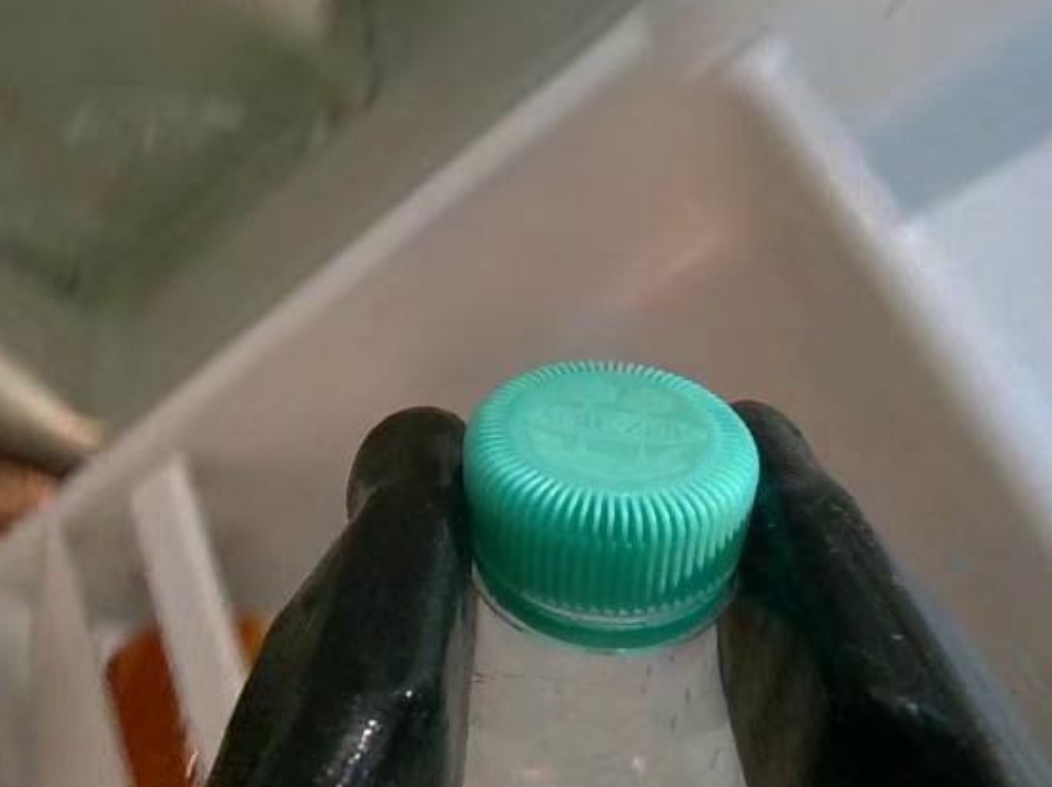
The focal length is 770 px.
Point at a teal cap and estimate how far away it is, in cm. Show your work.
Position in the image: (611, 466)
Endpoints: (470, 505), (752, 505)
Size in the image = 752 - 470 = 282 px
Real size: about 2.7 cm
Distance from the camera = focal length * real size / size in the image = 770 * 2.7 / 282 = 7.4 cm
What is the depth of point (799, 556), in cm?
6.7
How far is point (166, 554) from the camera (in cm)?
26.0
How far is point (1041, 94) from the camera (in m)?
0.198
